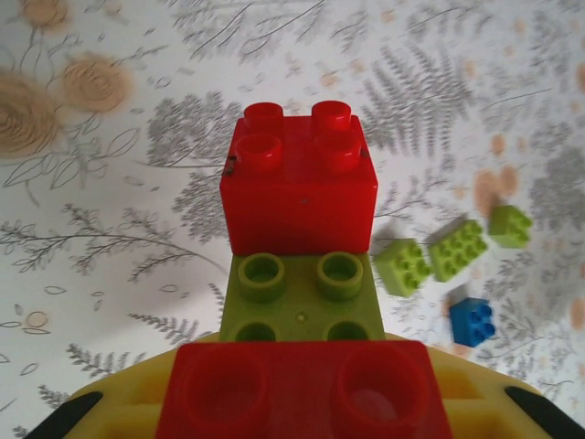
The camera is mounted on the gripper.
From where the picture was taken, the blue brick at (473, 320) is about 28.9 cm away.
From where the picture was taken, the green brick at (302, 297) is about 7.8 cm away.
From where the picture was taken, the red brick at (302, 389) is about 5.3 cm away.
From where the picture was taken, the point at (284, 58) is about 23.6 cm away.
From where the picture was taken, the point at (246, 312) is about 7.5 cm away.
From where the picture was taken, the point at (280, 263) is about 7.9 cm away.
